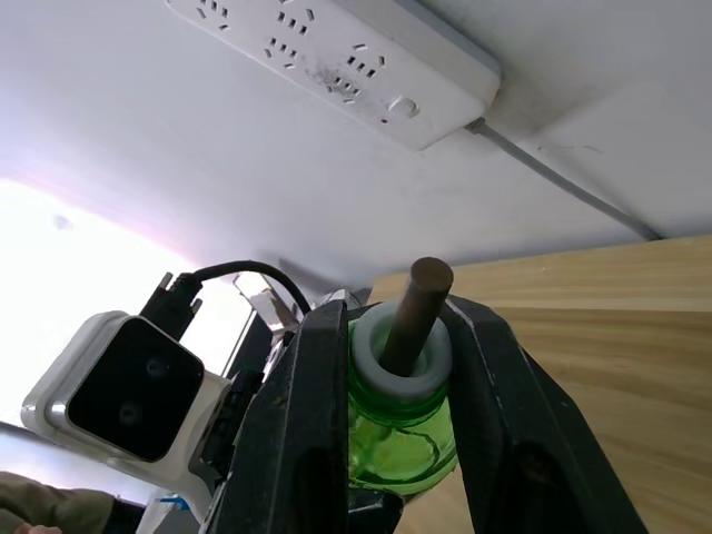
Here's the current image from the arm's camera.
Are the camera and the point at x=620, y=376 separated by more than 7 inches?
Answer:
Yes.
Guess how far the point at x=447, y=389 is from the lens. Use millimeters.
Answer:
Around 87 millimeters.
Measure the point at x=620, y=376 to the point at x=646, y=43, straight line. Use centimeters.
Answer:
Around 20.3 centimeters.
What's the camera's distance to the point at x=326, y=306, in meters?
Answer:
Around 0.089 meters.
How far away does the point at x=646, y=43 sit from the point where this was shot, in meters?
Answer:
Around 0.215 meters.
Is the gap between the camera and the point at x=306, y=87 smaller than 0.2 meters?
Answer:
No.
